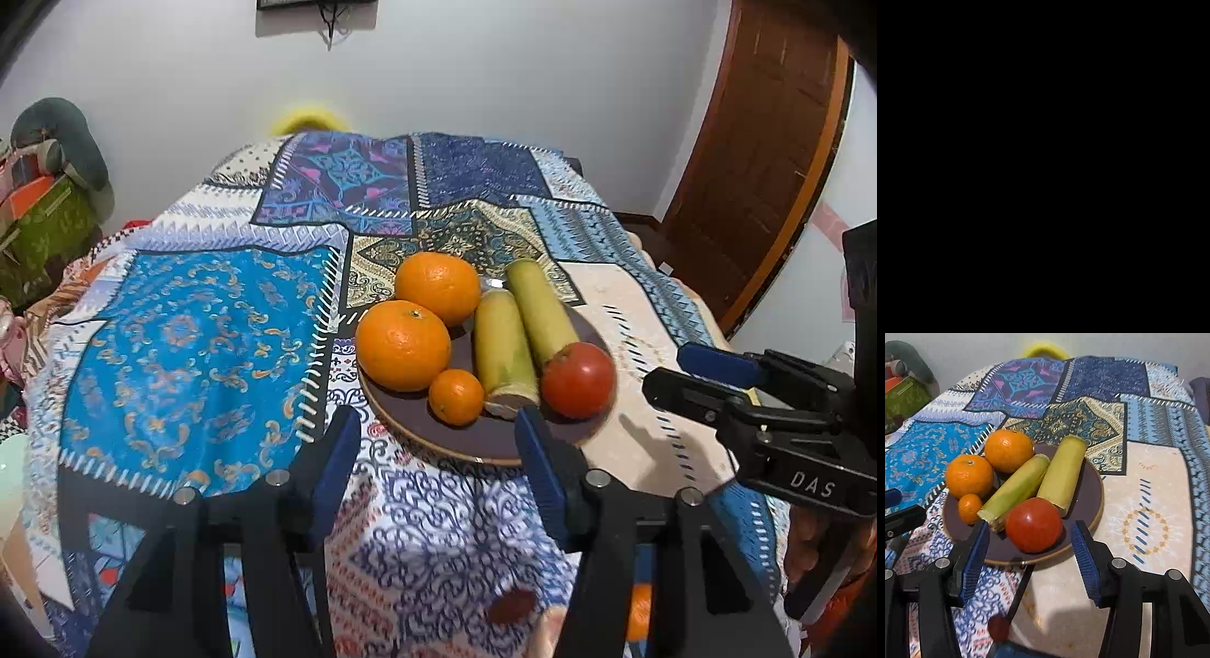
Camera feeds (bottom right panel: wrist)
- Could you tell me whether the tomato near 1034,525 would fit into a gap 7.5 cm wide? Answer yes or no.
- Yes
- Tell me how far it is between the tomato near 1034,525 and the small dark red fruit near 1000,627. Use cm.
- 9.8 cm
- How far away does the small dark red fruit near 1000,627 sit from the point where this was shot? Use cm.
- 13.4 cm
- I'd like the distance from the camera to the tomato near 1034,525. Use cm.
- 15.9 cm
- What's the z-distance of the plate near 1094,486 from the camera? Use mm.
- 217 mm
